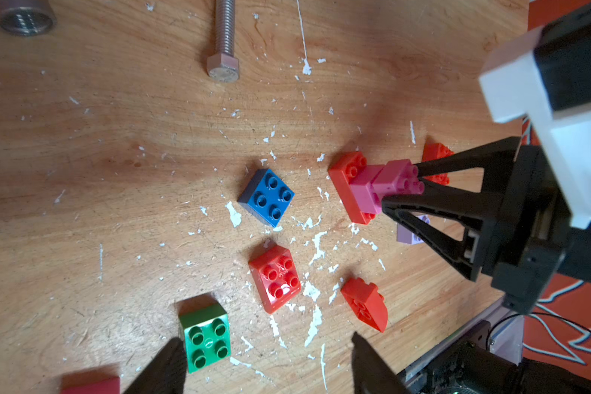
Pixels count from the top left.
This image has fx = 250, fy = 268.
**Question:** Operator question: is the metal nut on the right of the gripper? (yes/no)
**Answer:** no

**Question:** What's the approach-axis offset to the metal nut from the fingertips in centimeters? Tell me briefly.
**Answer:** 8.9 cm from the fingertips.

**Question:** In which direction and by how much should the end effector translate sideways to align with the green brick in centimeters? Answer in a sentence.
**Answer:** It comes to 4.0 cm left.

